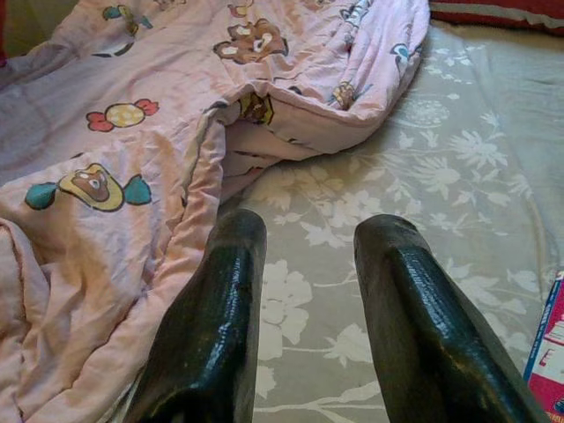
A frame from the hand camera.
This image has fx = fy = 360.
From the viewpoint of this shot, is the spot at pixel (11, 120) under 40 centimeters away?
(A) Yes
(B) No
(B)
From the viewpoint of this shot, is the spot at pixel (522, 241) under 100 centimeters away?
(A) No
(B) Yes
(B)
From the viewpoint of this shot, is the spot at pixel (293, 218) under 27 centimeters away?
(A) No
(B) Yes
(A)
From the viewpoint of this shot, is the spot at pixel (385, 388) under 14 centimeters away?
(A) Yes
(B) No
(A)
From the viewpoint of this shot, is the spot at pixel (415, 287) under 10 centimeters away?
(A) No
(B) Yes
(B)
From the viewpoint of this shot, is the spot at pixel (143, 222) under 77 centimeters away?
(A) Yes
(B) No
(A)
